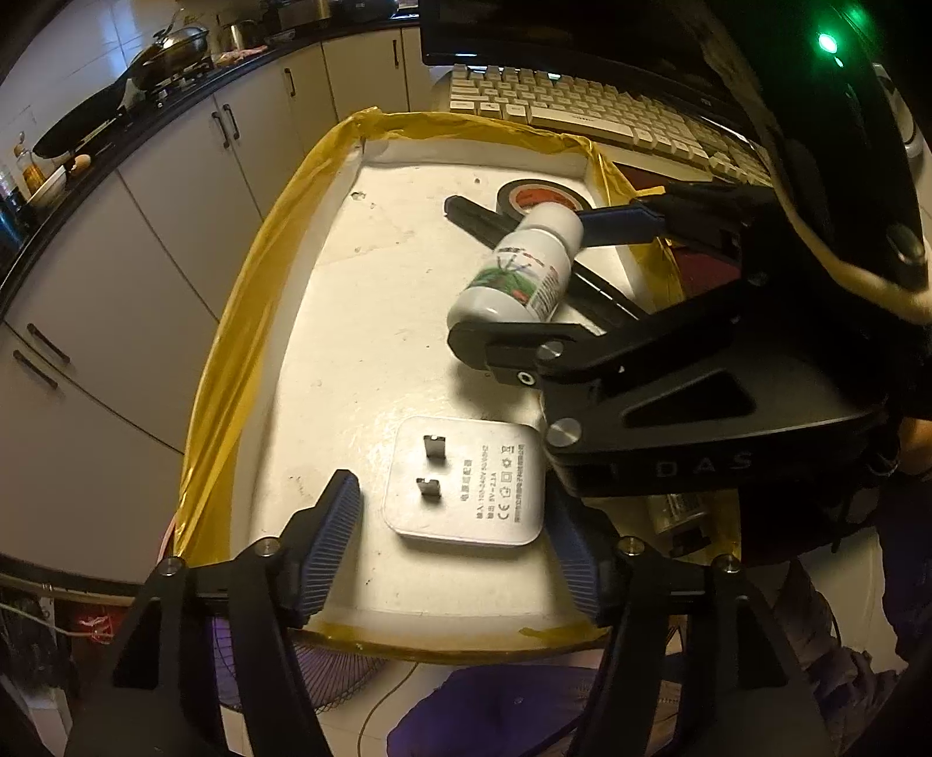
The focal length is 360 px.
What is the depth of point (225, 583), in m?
0.065
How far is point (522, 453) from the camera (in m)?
0.106
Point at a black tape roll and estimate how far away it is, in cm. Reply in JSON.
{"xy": [541, 194], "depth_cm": 20.1}
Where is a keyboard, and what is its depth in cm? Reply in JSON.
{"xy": [589, 108], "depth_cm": 26.3}
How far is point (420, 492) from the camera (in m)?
0.101
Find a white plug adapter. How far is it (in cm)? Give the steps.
Location: (466, 483)
Opposite edges: (387, 475), (544, 488)
Apparent span = √((544 - 387)² + (488 - 475)²) = 158 px
Physical span ≈ 4.7 cm
Distance = focal length × physical span / apparent span = 360 × 4.7 / 158 = 10.7 cm
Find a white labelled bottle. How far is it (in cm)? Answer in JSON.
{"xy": [518, 273], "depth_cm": 11.7}
